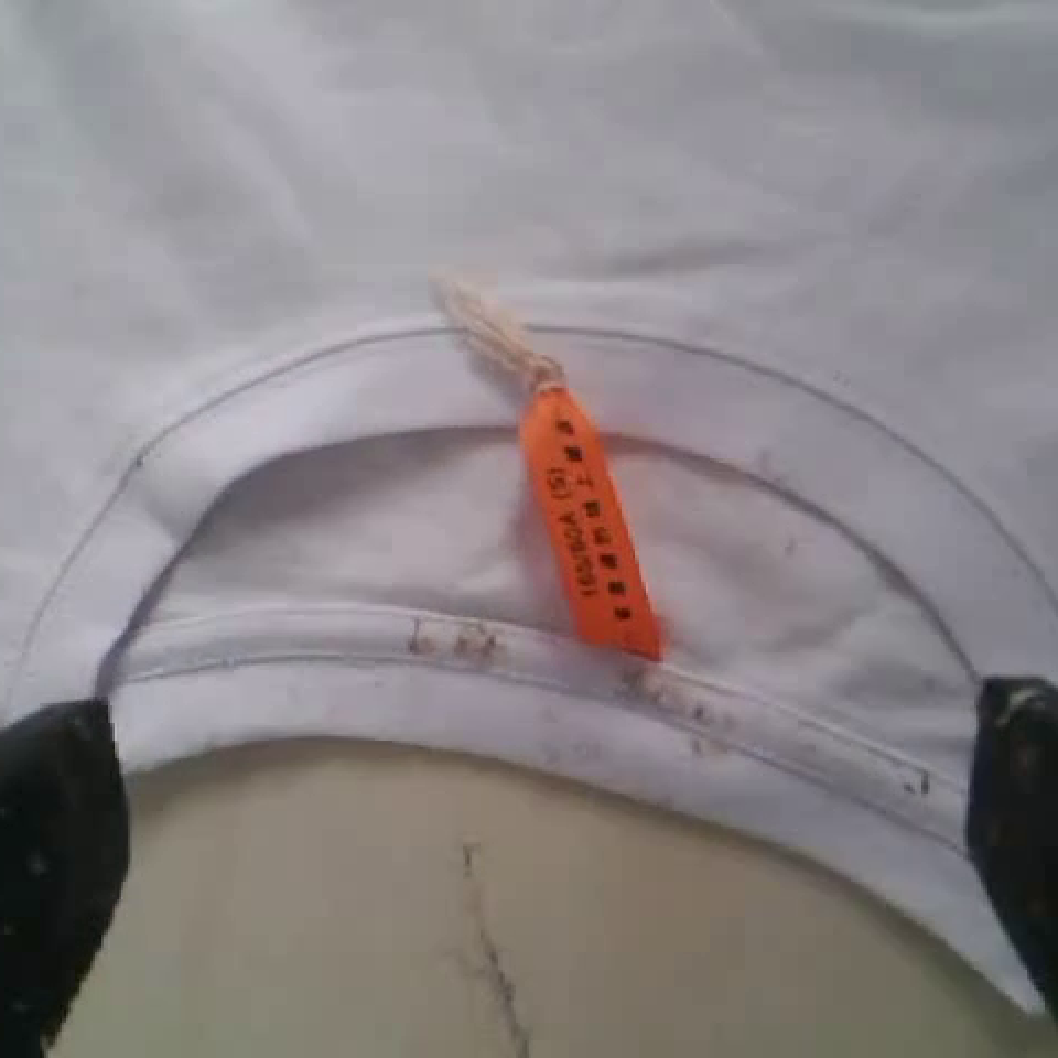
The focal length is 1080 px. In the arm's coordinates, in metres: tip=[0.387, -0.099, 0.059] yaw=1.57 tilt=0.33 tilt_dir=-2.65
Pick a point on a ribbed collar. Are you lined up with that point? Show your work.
Ribbed collar: pixel (490, 686)
Going straight down, the gripper lands at: (605, 633)
Gap right in the picture ≈ -0.022 m
Gap up in the picture ≈ -0.012 m
Picture right, in the arm's axes = (cos(yaw), sin(yaw)) = (cos(1.57), sin(1.57)) = (0.001, 1.000)
Picture up, in the arm's axes = (-sin(yaw), cos(yaw)) = (-1.000, 0.001)
Move = gap right · picture right + gap up · picture up = -0.022 · (0.001, 1.000) + (-0.012) · (-1.000, 0.001) = (0.012, -0.022) m
Target = tip + move = (0.387, -0.099) + (0.012, -0.022) = (0.399, -0.121) m
Distance to move = √(0.012² + (-0.022)²) = 0.025 m
Lined up (within 0.02 m)? 0.025 ≥ 0.02, so no
